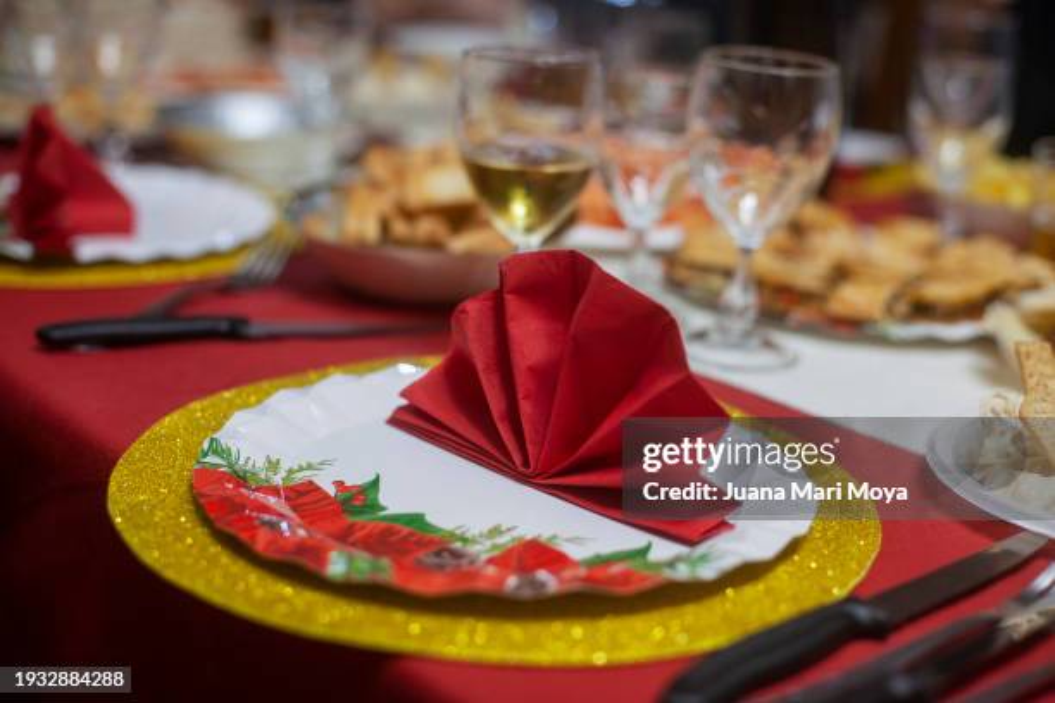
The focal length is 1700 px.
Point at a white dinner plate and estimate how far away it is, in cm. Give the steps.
Pixel: (428, 503)
Edges: (200, 457), (774, 555)
Size in pixels = sqrt((774 - 200)**2 + (555 - 457)**2) = 582 px
Real size ~ 24.3 cm
Distance from the camera = focal length * real size / size in pixels = 1700 * 24.3 / 582 = 71.0 cm
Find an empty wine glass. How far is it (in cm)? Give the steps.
Pixel: (755, 171)
Edges: (731, 367), (773, 50)
Size in pixels = sqrt((773 - 731)**2 + (367 - 50)**2) = 320 px
Real size ~ 17.5 cm
Distance from the camera = focal length * real size / size in pixels = 1700 * 17.5 / 320 = 93.0 cm
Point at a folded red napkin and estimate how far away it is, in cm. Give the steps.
Pixel: (559, 383)
Edges: (449, 352), (724, 414)
Size in pixels = sqrt((724 - 449)**2 + (414 - 352)**2) = 282 px
Real size ~ 12.4 cm
Distance from the camera = focal length * real size / size in pixels = 1700 * 12.4 / 282 = 74.8 cm
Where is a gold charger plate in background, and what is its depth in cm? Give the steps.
Pixel: (455, 619)
Edges: (114, 521), (843, 593)
Size in pixels = sqrt((843 - 114)**2 + (593 - 521)**2) = 733 px
Real size ~ 28.0 cm
Distance from the camera = focal length * real size / size in pixels = 1700 * 28.0 / 733 = 64.9 cm
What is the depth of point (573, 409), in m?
0.741
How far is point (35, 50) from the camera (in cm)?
116.8
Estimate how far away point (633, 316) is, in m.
0.734
